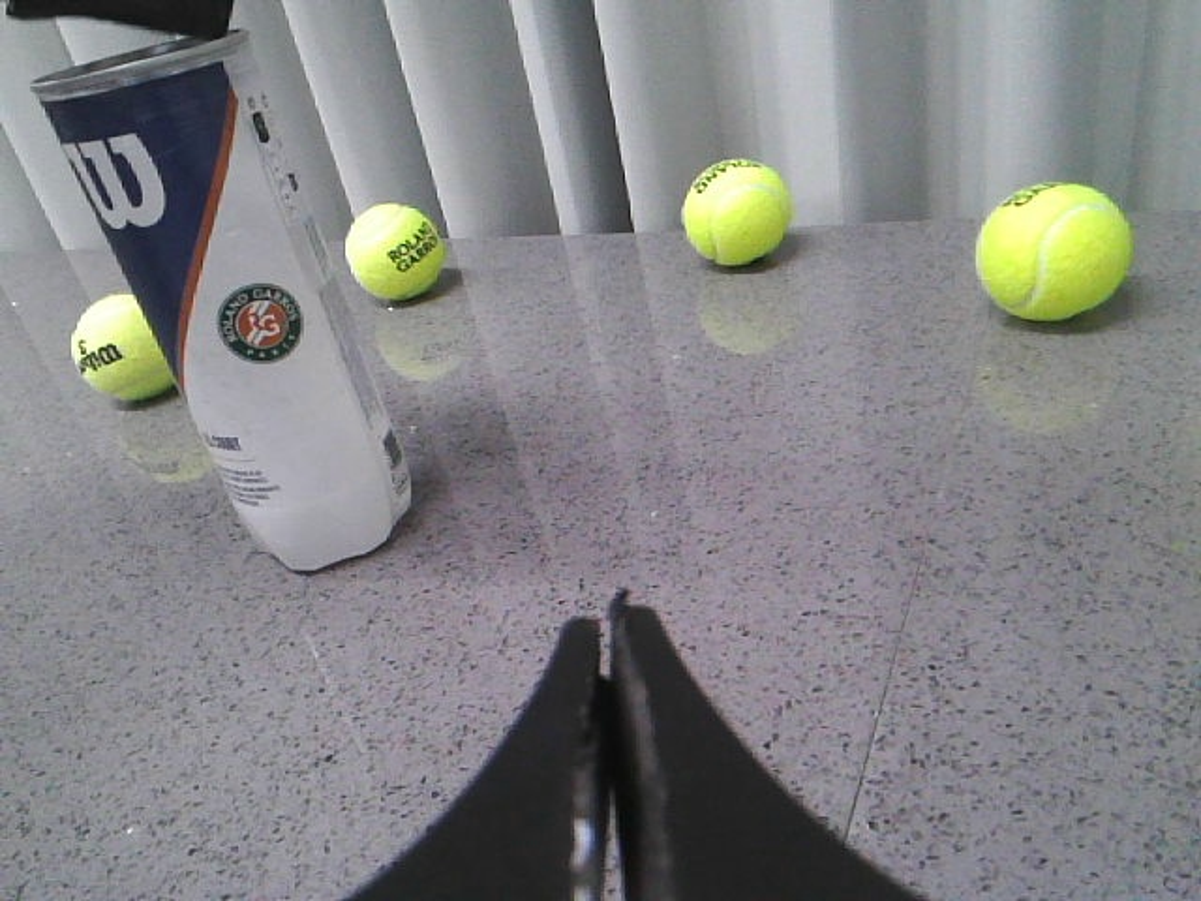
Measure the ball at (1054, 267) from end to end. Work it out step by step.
True span ≈ 6.5 cm
Endpoints: (1054, 183), (1054, 320)
Span in the image = 320 - 183 = 137 px
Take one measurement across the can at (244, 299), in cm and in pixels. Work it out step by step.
True span ≈ 6.7 cm
Endpoints: (155, 333), (333, 267)
Span in the image = sqrt((333 - 155)^2 + (333 - 267)^2) = 190 px
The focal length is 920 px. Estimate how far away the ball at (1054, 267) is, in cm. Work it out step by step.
Depth = focal length * true span / span in the image = 920 * 6.5 / 137 = 43.6 cm
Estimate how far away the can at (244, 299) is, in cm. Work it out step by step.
Depth = focal length * true span / span in the image = 920 * 6.7 / 190 = 32.4 cm
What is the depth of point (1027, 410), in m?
0.40
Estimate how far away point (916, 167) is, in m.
0.65
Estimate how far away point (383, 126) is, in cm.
79.2
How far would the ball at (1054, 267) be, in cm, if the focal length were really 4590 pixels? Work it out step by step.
Depth = focal length * true span / span in the image = 4590 * 6.5 / 137 = 217.8 cm
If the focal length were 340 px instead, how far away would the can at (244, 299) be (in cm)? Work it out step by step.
Depth = focal length * true span / span in the image = 340 * 6.7 / 190 = 12.0 cm
